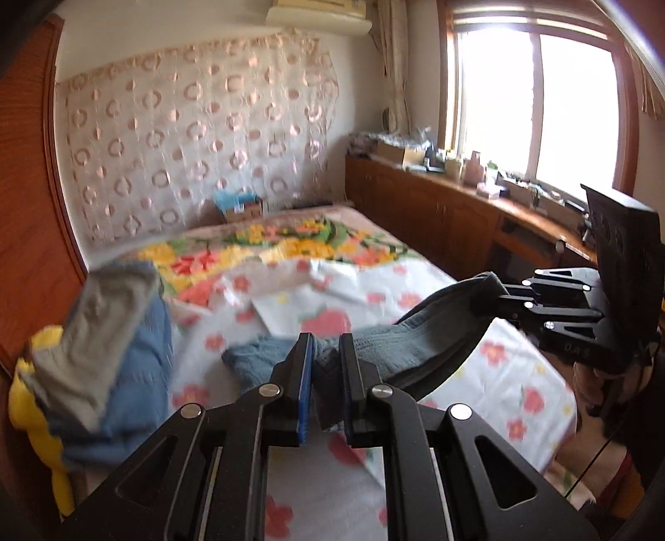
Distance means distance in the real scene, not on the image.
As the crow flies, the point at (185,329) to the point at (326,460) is 0.3 metres.
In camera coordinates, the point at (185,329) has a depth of 0.4 metres.
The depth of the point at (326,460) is 0.2 metres.
